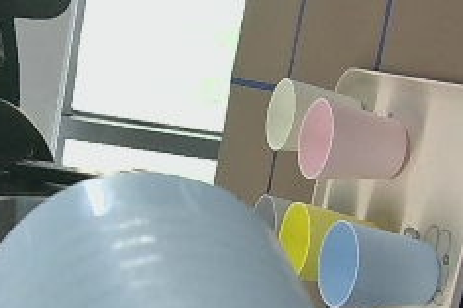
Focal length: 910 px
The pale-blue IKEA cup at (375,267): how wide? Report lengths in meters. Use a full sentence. Side to side, the width of the pale-blue IKEA cup at (375,267) is about 0.064m.
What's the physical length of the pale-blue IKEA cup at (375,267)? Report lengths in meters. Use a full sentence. The longest visible dimension of the pale-blue IKEA cup at (375,267) is 0.100m.
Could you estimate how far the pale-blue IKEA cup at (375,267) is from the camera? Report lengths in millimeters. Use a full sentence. In this image, the depth of the pale-blue IKEA cup at (375,267) is roughly 751mm.
